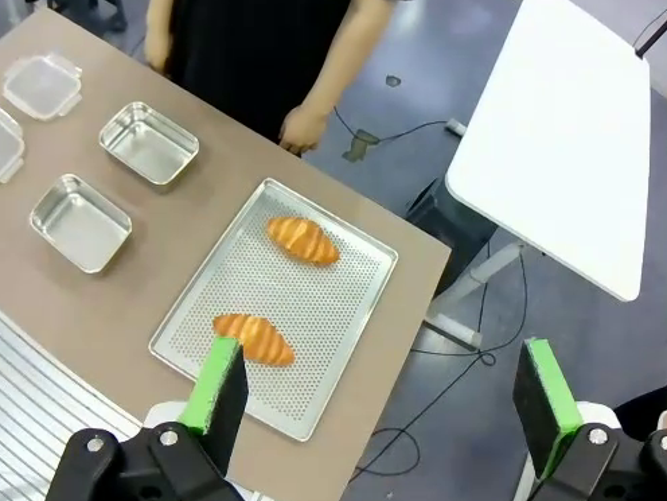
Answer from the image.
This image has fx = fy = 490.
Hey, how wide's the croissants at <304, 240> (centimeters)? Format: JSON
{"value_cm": 8.1}
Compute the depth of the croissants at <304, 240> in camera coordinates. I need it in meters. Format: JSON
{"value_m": 0.867}
